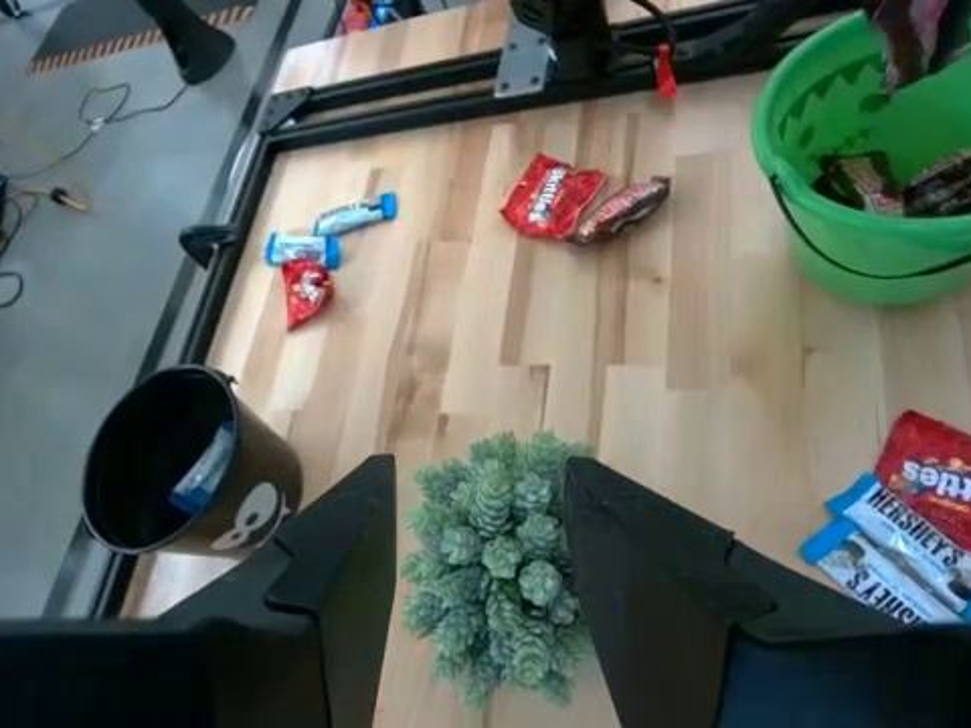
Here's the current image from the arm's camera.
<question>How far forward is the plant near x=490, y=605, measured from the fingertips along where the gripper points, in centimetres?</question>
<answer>18 cm.</answer>
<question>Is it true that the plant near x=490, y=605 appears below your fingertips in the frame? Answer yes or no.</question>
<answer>Yes.</answer>
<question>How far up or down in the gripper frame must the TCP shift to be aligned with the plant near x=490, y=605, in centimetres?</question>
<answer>17 cm down.</answer>
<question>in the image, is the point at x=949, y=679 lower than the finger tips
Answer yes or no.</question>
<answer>Yes.</answer>
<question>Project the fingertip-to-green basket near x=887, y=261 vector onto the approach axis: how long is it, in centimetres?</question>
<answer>25 cm.</answer>
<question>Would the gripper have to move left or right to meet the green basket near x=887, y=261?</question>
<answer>Right.</answer>
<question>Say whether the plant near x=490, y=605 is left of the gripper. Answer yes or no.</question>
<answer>No.</answer>
